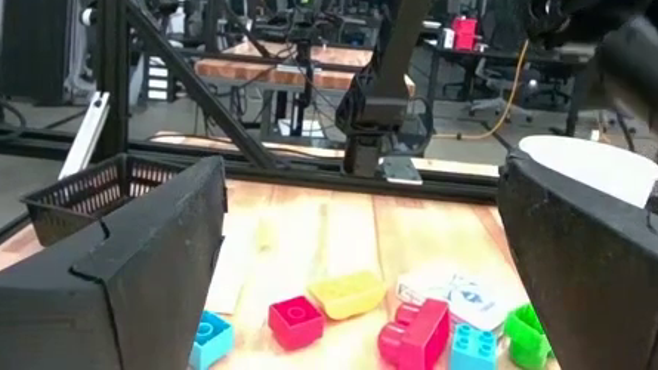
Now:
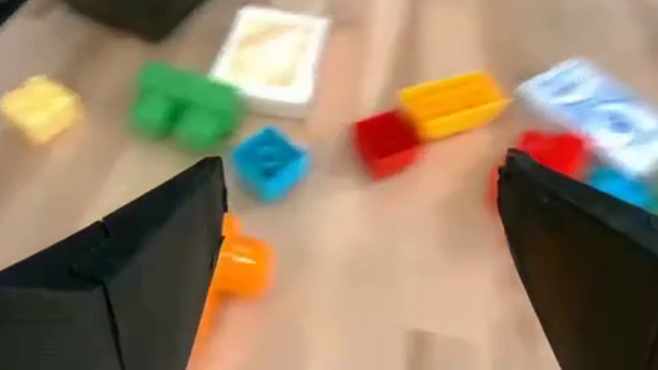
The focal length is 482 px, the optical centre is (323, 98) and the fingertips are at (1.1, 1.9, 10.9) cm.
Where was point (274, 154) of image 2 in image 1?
[206, 328]
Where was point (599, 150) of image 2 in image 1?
[458, 313]
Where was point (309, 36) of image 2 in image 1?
[239, 254]
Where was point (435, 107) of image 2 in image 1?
[334, 292]
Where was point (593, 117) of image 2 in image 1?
[453, 294]
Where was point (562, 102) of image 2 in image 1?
[430, 286]
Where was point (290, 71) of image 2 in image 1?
[222, 277]
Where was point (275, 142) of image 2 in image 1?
[207, 320]
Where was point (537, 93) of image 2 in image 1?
[411, 281]
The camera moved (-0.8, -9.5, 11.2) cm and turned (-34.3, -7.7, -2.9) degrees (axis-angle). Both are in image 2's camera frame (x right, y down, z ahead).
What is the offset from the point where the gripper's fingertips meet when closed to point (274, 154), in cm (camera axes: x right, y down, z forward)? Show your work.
Same point in image 1: (206, 328)
Lens distortion: small
Without the rotation = (206, 328) rotated by (34.3, 7.7, 2.9) degrees = (278, 18)
Disparity in y = 18 − 154 = -136 px
Pixels from centre = 18 − 98 = -80 px
Depth = (focal length × move down − pixels from centre × move ahead) ÷ disparity = (482 × (-9.5) − (-80) × 11.2) ÷ (-136) = (-4579 − (-896)) ÷ (-136) = -3683 ÷ (-136) = 27.1 cm
Right of the camera = (x − centre x) × depth ÷ focal length = (274 − 323) × 27.1 ÷ 482 = -2.8 cm
Down from the camera = (y − centre y) × depth ÷ focal length = (154 − 98) × 27.1 ÷ 482 = 3.1 cm
From the fingertips = (right, down, depth) − fingertips = (-2.8, 3.1, 27.1) − (1.1, 1.9, 10.9) = (-3.9, 1.2, 16.2) cm
Between the fingers? no
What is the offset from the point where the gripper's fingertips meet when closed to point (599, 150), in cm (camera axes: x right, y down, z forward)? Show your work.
Same point in image 1: (458, 313)
Lens distortion: small
Without the rotation = (458, 313) rotated by (34.3, 7.7, 2.9) degrees = (515, 21)
Disparity in y = 21 − 150 = -129 px
Pixels from centre = 21 − 98 = -77 px
Depth = (focal length × move down − pixels from centre × move ahead) ÷ disparity = (482 × (-9.5) − (-77) × 11.2) ÷ (-129) = (-4579 − (-862.4)) ÷ (-129) = -3716.6 ÷ (-129) = 28.8 cm
Right of the camera ≈ 16.7 cm
Down from the camera ≈ 3.1 cm
From the fingertips = (right, down, depth) − fingertips = (16.7, 3.1, 28.8) − (1.1, 1.9, 10.9) = (15.6, 1.2, 17.9) cm
Between the fingers? no
